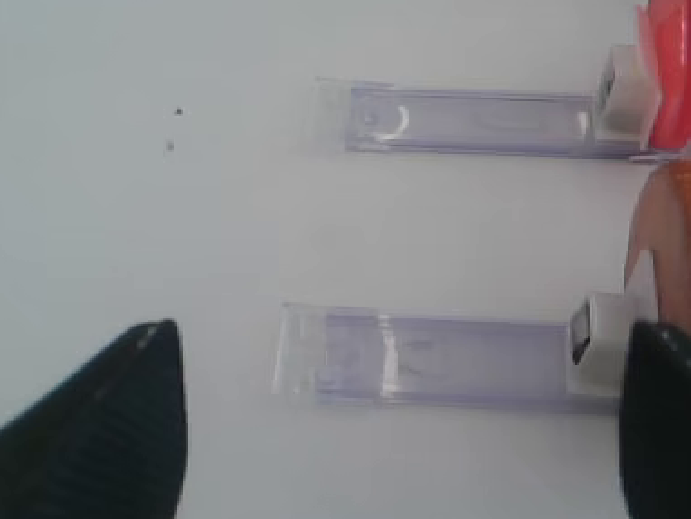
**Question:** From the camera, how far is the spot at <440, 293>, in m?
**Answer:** It's roughly 0.35 metres from the lens.

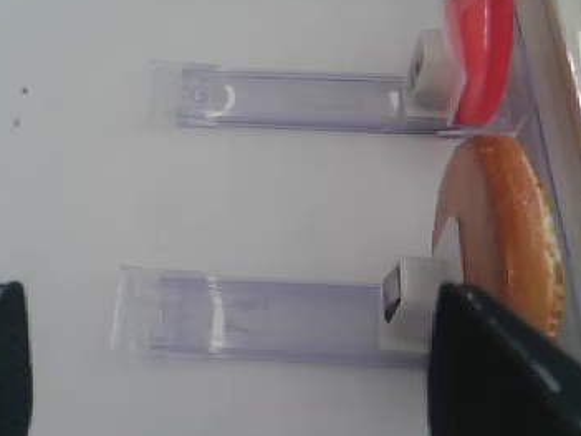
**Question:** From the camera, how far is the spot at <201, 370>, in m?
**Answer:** It's roughly 0.32 metres from the lens.

